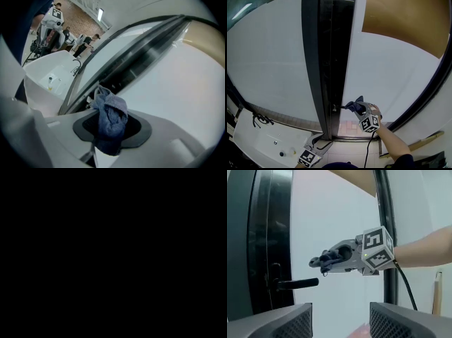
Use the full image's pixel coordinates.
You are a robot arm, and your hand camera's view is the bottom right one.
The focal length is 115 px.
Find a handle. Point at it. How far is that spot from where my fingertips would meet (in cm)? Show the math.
Where the fingertips would meet: pixel (346, 304), depth ≈ 11.0 cm
Handle: pixel (293, 283), depth ≈ 28.4 cm
Ahead = object depth - fingertip depth = 28.4 - 11.0 = 17.4 cm
Right of the fingertips ≈ -12.5 cm
Down from the fingertips ≈ 3.1 cm
Total distance = sqrt(ahead^2 + right^2 + down^2) = sqrt(17.4^2 + (-12.5)^2 + 3.1^2) = 21.6 cm
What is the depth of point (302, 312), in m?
0.08
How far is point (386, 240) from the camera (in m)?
0.26
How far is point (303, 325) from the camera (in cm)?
7.7
